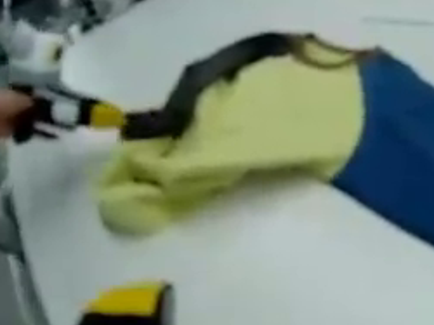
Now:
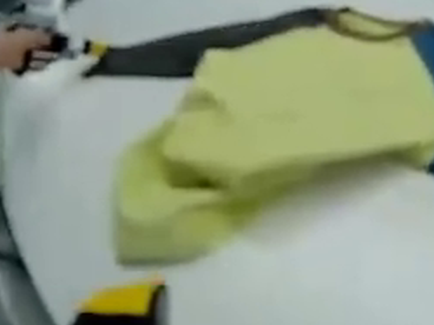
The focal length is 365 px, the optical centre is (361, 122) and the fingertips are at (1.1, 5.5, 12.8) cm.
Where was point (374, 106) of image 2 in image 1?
[302, 126]
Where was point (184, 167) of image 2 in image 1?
[140, 168]
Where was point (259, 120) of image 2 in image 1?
[211, 135]
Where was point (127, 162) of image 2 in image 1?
[105, 163]
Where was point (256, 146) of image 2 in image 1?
[197, 153]
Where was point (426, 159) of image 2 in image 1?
[329, 173]
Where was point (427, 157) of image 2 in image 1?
[331, 171]
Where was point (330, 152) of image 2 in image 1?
[256, 161]
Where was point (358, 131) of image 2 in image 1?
[278, 146]
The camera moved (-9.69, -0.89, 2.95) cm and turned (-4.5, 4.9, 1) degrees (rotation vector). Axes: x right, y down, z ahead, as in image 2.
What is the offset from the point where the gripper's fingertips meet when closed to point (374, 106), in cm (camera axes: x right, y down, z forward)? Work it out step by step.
Same point in image 1: (302, 126)
Lens distortion: small
With the camera's turn undone = (302, 126) rotated by (4.5, -4.9, -1) degrees = (269, 98)
Parallax in x = 269 − 374 = -105 px
Pixels from centre = 269 − 361 = -92 px
Depth = (focal length × move right − pixels from centre × move ahead) / parallax = (365 × (-9.69) − (-92) × 2.95) / (-105) = (-3536.85 − (-271.4)) / (-105) = -3265.45 / (-105) = 31.1 cm
Right of the camera = (x − centre x) × depth / focal length = (374 − 361) × 31.1 / 365 = 1.1 cm
Down from the camera = (y − centre y) × depth / focal length = (106 − 122) × 31.1 / 365 = -1.4 cm
Offset = (right, down, depth) − fingertips = (1.1, -1.4, 31.1) − (1.1, 5.5, 12.8) = (0.0, -6.9, 18.3) cm
Between the fingers? no
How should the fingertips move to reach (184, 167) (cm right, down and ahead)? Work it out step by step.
Same point in image 1: (140, 168)
Lens distortion: too large to triangulate
Depth by eye ≈ 24.0 cm
Right of the camera ≈ -12.7 cm
Down from the camera ≈ 3.3 cm
Offset = (right, down, depth) − fingertips = (-12.7, 3.3, 24.0) − (1.1, 5.5, 12.8) = (-13.8, -2.2, 11.2) cm
Between the fingers? no
